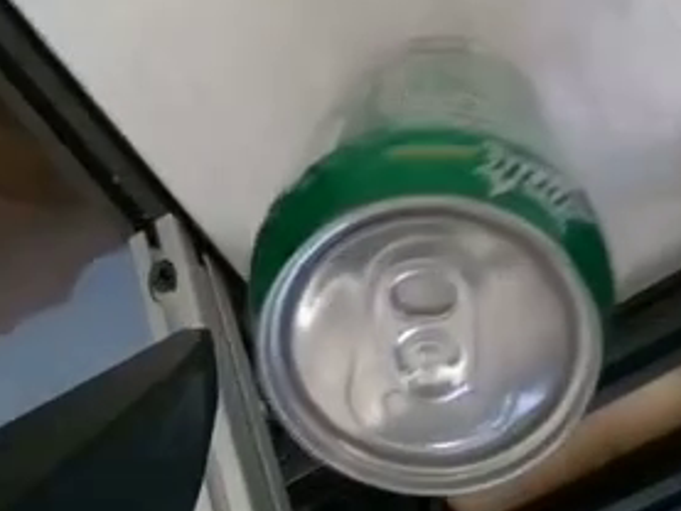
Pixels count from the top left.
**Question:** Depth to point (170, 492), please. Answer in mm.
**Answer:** That's 91 mm.

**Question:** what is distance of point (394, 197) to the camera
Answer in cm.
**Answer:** I'd say 12.7 cm.

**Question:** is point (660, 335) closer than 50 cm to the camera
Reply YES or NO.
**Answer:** YES

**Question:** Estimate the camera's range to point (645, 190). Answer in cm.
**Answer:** Looks like 24.0 cm.

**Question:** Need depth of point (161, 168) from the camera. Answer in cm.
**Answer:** Maybe 25.9 cm.

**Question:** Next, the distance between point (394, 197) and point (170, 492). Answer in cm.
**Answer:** They're about 5.7 cm apart.

